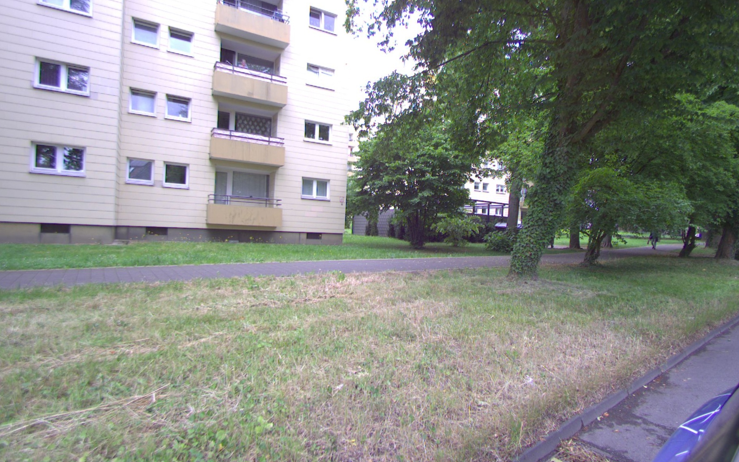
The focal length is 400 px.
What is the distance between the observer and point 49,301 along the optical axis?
5.03m

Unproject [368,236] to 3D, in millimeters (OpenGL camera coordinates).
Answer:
(-50, -326, -25163)

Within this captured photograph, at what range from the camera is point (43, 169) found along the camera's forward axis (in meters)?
13.3

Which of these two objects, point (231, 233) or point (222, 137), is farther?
point (231, 233)

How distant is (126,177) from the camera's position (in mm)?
15675

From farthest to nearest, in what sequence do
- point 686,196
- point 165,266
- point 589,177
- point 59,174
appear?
point 59,174
point 686,196
point 589,177
point 165,266

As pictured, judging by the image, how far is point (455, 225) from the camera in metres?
22.8

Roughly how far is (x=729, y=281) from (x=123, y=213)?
20028 mm

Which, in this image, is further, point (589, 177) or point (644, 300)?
point (589, 177)

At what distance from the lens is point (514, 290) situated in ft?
24.4

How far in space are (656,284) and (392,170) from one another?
483 inches

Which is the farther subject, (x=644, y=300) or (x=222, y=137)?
(x=222, y=137)

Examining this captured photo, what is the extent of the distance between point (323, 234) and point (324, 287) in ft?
40.4

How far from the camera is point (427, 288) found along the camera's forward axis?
23.0ft

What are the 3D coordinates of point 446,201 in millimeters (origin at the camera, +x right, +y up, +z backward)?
(3568, 1300, -18668)

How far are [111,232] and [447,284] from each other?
1242cm

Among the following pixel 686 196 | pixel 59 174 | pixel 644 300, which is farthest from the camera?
pixel 59 174

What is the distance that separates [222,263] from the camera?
10.0 m

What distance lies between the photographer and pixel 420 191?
17084mm

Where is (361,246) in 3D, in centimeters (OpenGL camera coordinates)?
(-34, -68, -1783)

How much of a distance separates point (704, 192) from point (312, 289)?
12740mm

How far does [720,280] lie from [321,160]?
15304 millimetres

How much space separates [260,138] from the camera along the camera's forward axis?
56.8ft
